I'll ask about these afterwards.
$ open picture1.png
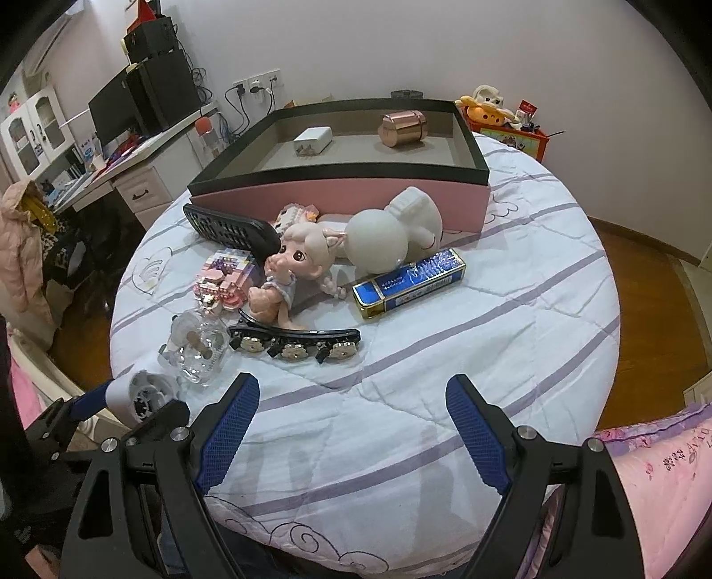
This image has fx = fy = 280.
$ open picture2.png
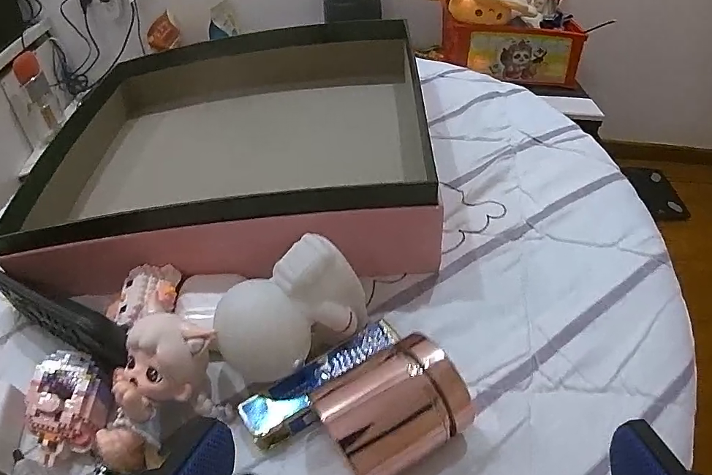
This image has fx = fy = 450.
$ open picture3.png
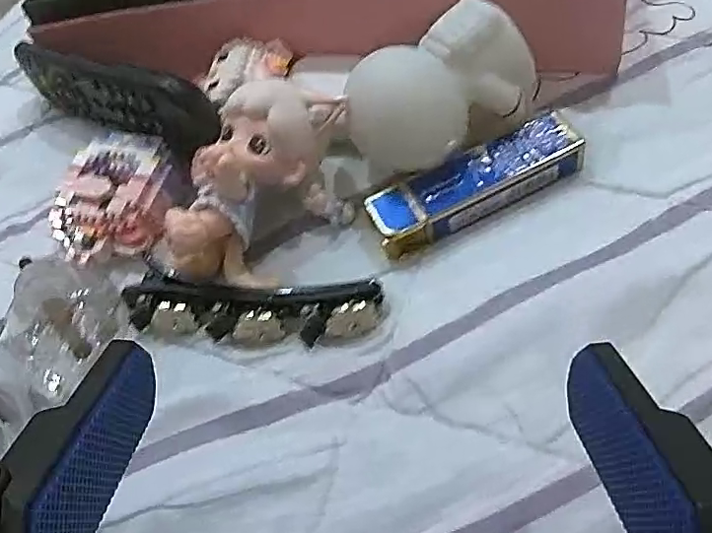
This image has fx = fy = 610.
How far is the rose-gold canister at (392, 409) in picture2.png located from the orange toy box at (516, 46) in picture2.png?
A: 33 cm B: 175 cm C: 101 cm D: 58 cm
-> C
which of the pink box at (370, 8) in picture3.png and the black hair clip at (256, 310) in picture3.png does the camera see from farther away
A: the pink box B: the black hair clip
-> A
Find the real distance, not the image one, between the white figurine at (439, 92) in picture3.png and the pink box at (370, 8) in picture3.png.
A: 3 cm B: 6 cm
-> B
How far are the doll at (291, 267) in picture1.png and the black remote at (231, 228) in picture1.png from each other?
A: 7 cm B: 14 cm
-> A
